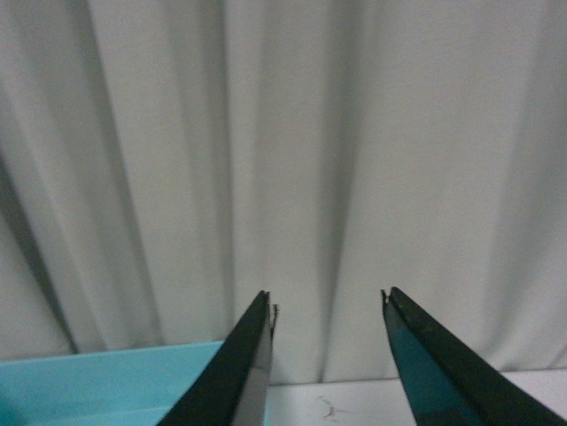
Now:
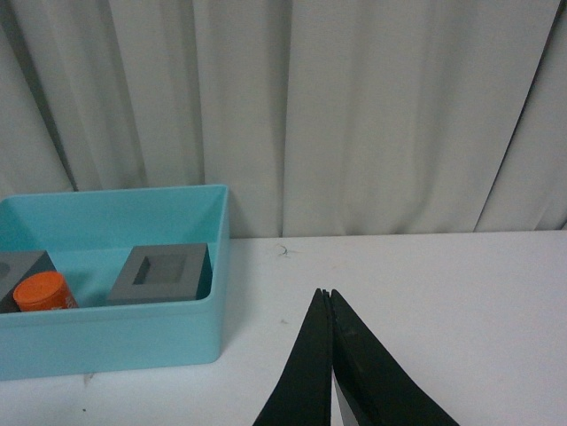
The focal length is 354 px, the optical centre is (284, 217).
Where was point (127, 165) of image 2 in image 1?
[137, 319]
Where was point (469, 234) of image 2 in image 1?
[542, 373]
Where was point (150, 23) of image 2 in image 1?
[173, 180]
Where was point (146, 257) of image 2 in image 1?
out of view
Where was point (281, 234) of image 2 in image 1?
[321, 380]
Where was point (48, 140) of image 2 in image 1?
[40, 298]
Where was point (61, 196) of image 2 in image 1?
[55, 360]
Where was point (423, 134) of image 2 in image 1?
[499, 276]
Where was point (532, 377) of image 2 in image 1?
out of view
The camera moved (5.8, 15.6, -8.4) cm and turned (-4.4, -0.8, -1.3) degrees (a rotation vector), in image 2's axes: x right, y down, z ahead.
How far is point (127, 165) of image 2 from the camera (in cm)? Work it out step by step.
Same point in image 1: (137, 319)
Lens distortion: small
Without the rotation = (137, 319) rotated by (4.4, 0.8, 1.3) degrees = (143, 286)
Shift in y = 286 - 165 = 121 px
Pixels from centre = 286 - 217 = 69 px
Depth = (focal length * move down - pixels from centre * move ahead) / shift = (354 * 15.6 - 69 * (-8.4)) / 121 = (5522.4 - (-579.6)) / 121 = 6102 / 121 = 50.4 cm
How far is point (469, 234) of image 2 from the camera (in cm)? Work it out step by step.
Same point in image 1: (542, 373)
Lens distortion: small
Without the rotation = (542, 373) rotated by (4.4, 0.8, 1.3) degrees = (538, 349)
Shift in y = 349 - 234 = 115 px
Pixels from centre = 349 - 217 = 132 px
Depth = (focal length * move down - pixels from centre * move ahead) / shift = (354 * 15.6 - 132 * (-8.4)) / 115 = (5522.4 - (-1108.8)) / 115 = 6631.2 / 115 = 57.7 cm
